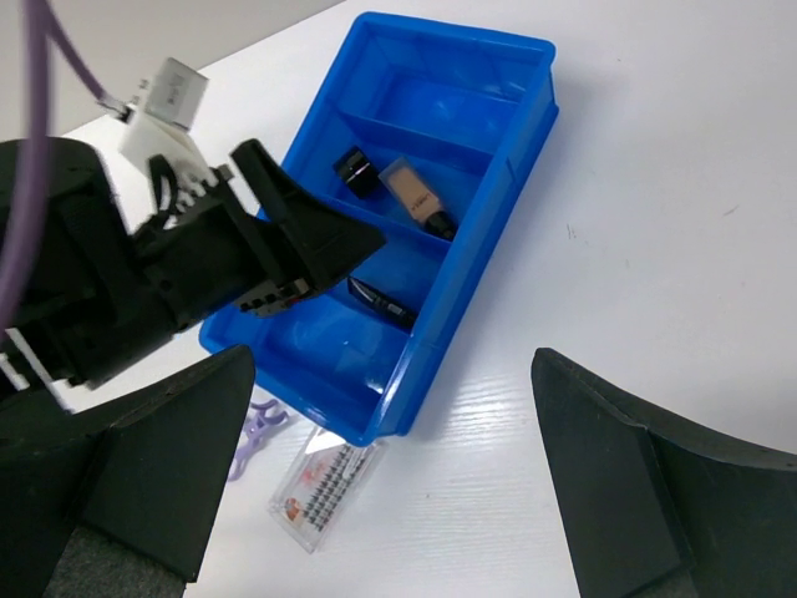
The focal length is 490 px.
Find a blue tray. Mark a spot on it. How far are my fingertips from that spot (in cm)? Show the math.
Where the fingertips would meet: at (390, 358), depth ≈ 14.9 cm
Blue tray: at (455, 99), depth ≈ 49.2 cm
Forward = object depth − fingertip depth = 49.2 − 14.9 = 34.3 cm
Right of the fingertips ≈ 5.2 cm
Down from the fingertips ≈ -21.7 cm
Total distance = √(forward² + right² + down²) = √(34.3² + 5.2² + (-21.7)²) = 40.9 cm
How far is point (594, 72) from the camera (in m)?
0.448
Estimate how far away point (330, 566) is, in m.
0.435
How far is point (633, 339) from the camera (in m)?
0.387
